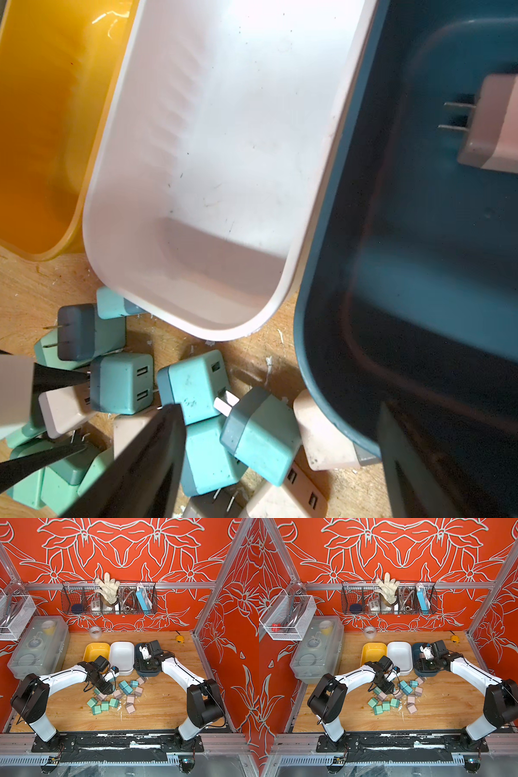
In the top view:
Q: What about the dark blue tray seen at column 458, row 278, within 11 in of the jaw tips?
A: yes
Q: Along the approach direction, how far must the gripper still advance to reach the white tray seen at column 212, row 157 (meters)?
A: Approx. 0.194 m.
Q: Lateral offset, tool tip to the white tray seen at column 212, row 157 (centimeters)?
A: Probably 6.2 cm left.
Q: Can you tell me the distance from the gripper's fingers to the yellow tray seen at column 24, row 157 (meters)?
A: approx 0.362 m
